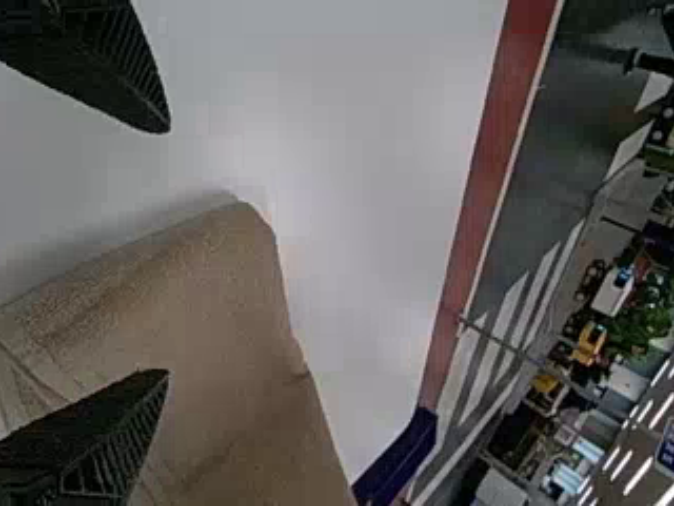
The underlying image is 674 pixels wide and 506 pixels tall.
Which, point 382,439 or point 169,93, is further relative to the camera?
point 382,439

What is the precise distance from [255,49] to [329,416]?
18.88 inches

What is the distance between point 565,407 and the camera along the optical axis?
826.0 cm

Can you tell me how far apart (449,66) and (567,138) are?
3798mm

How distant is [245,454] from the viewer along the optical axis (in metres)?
0.379

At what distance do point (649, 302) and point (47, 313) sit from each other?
1099.7 centimetres

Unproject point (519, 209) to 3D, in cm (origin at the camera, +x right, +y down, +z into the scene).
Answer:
(144.7, -34.3, 356.7)

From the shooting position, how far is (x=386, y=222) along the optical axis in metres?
0.497

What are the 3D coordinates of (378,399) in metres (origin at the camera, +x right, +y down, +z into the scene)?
(0.065, 0.232, 0.720)

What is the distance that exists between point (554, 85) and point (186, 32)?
3352mm

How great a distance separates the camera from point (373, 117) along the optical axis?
401mm

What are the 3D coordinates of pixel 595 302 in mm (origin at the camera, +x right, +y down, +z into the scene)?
(4306, 827, 7436)

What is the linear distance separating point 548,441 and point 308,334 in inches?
349.56

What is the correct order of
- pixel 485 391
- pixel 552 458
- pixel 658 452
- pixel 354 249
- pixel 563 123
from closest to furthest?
1. pixel 354 249
2. pixel 658 452
3. pixel 563 123
4. pixel 485 391
5. pixel 552 458

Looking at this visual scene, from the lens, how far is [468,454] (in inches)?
266.30

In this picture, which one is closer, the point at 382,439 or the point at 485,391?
the point at 382,439

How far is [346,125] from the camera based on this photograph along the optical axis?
37.9cm

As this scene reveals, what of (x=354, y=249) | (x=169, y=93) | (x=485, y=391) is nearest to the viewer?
(x=169, y=93)

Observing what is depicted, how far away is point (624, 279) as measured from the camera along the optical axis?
7204mm

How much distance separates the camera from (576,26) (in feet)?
9.372

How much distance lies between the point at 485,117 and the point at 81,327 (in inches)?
111.63

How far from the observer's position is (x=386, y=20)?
0.358 m

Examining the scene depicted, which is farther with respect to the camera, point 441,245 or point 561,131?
point 561,131
